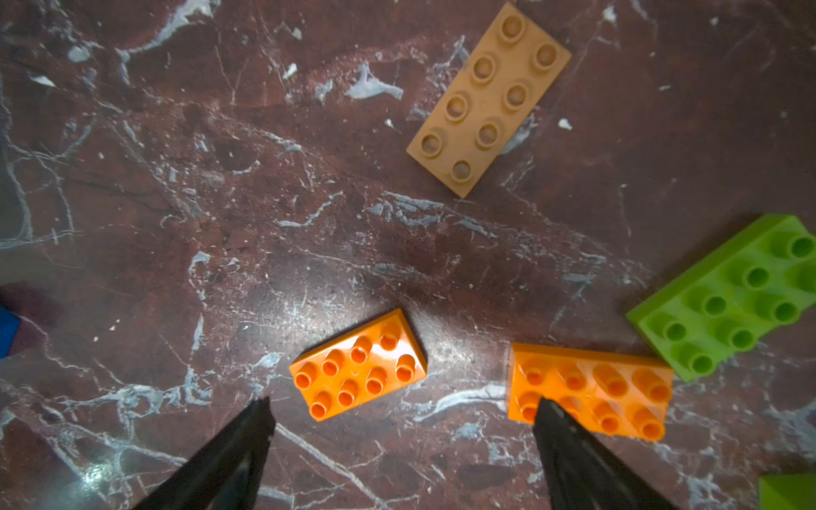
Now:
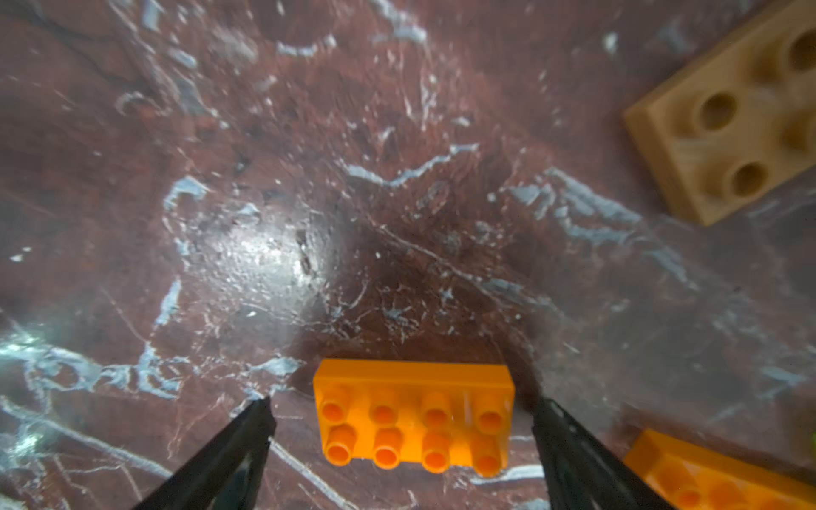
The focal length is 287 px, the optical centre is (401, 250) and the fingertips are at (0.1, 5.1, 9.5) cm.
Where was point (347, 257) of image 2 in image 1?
[292, 274]
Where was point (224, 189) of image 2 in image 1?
[219, 253]
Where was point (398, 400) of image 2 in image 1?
[338, 357]
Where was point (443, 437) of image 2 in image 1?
[375, 370]
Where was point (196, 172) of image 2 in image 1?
[203, 248]
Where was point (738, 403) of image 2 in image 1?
[562, 306]
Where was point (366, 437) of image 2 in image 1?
[332, 393]
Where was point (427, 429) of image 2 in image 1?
[365, 371]
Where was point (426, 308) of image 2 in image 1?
[344, 294]
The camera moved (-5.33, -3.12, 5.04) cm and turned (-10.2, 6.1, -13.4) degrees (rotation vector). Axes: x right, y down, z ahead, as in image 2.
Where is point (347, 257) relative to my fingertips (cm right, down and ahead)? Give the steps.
Same point in image 1: (292, 274)
Lens distortion: small
With the camera's turn undone = (292, 274) rotated by (10.2, -6.1, 13.4) degrees = (258, 192)
Shift in x = 258 - 347 = -89 px
Pixels from centre = 258 - 401 = -143 px
Depth = (focal length * move right - pixels from centre * move ahead) / shift = (287 * (-5.33) - (-143) * 5.04) / (-89) = (-1529.71 - (-720.72)) / (-89) = -808.99 / (-89) = 9.1 cm
Right of the camera = (x - centre x) * depth / focal length = (347 - 401) * 9.1 / 287 = -1.7 cm
Down from the camera = (y - centre y) * depth / focal length = (257 - 250) * 9.1 / 287 = 0.2 cm
Offset = (right, down, depth) - fingertips = (-1.7, 0.2, 9.1) - (0.1, 5.1, 9.5) = (-1.8, -4.9, -0.4) cm
Would the fingertips close on that exact spot? no
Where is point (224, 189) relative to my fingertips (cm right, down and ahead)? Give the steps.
Same point in image 1: (219, 253)
Lens distortion: small
With the camera's turn undone = (219, 253) rotated by (10.2, -6.1, 13.4) degrees = (178, 149)
Shift in x = 178 - 224 = -46 px
Pixels from centre = 178 - 401 = -223 px
Depth = (focal length * move right - pixels from centre * move ahead) / shift = (287 * (-5.33) - (-223) * 5.04) / (-46) = (-1529.71 - (-1123.92)) / (-46) = -405.79 / (-46) = 8.8 cm
Right of the camera = (x - centre x) * depth / focal length = (224 - 401) * 8.8 / 287 = -5.4 cm
Down from the camera = (y - centre y) * depth / focal length = (189 - 250) * 8.8 / 287 = -1.9 cm
Offset = (right, down, depth) - fingertips = (-5.4, -1.9, 8.8) - (0.1, 5.1, 9.5) = (-5.5, -7.0, -0.7) cm
Would the fingertips close on that exact spot? no
